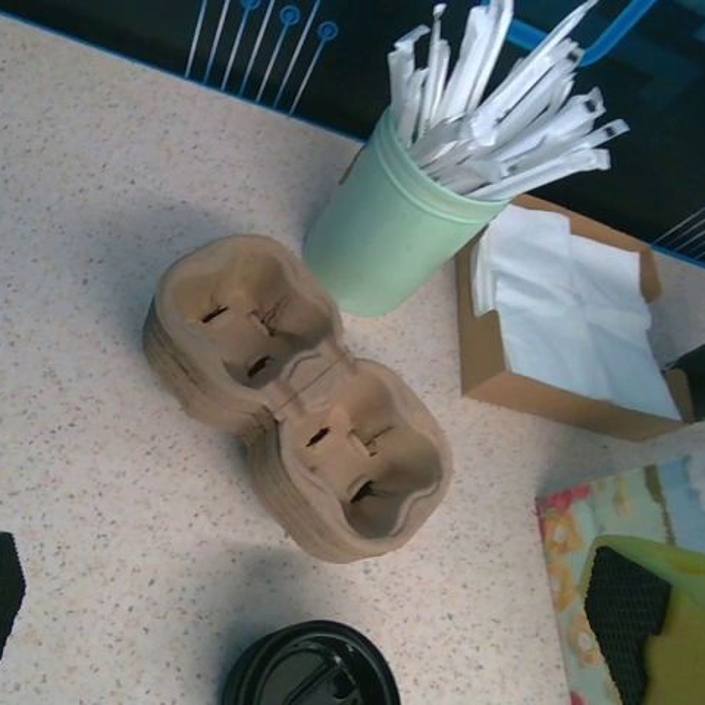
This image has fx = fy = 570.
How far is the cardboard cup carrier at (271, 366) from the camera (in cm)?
33.6
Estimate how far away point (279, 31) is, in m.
0.520
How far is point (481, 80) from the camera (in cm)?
39.4
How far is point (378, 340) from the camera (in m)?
0.496
